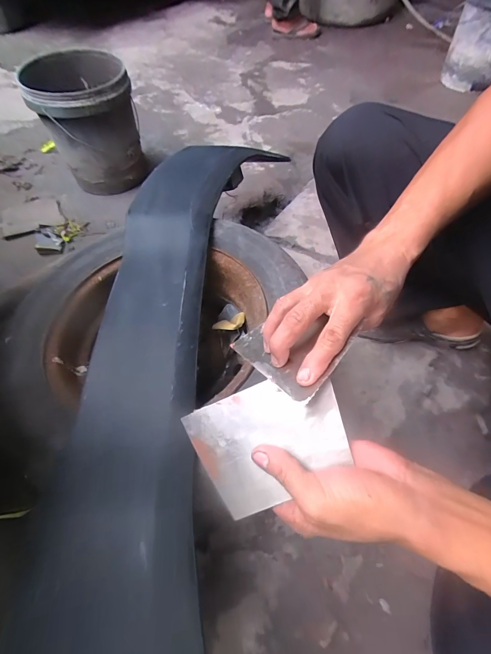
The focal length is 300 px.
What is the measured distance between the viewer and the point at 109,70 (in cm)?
96.8

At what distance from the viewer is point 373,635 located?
1.480ft

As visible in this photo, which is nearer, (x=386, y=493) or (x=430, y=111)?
(x=386, y=493)

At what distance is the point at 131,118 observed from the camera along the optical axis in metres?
0.941

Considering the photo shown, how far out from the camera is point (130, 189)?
1073 mm

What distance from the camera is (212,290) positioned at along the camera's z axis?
0.746 m

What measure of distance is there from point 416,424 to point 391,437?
5.5 cm

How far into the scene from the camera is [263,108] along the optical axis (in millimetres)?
1276

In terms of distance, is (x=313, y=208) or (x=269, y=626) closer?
(x=269, y=626)

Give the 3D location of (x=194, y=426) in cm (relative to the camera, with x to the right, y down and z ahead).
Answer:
(-4.9, 9.5, 29.3)

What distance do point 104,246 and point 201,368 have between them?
1.101 feet

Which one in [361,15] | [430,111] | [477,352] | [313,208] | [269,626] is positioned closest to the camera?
[269,626]

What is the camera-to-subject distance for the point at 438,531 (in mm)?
203

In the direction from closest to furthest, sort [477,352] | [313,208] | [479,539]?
[479,539]
[477,352]
[313,208]

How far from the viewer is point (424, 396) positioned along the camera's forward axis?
0.583 m

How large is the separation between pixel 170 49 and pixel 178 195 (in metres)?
1.448

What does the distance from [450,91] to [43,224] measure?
1632mm

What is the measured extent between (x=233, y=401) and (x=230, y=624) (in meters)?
0.414

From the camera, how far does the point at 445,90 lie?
4.113 feet

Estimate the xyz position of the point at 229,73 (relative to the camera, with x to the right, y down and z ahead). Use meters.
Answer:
(-0.072, -1.165, 1.403)

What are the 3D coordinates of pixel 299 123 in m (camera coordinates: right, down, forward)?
(0.212, -0.803, 1.205)

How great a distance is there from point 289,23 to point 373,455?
1.978 metres

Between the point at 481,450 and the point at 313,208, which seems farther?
the point at 313,208
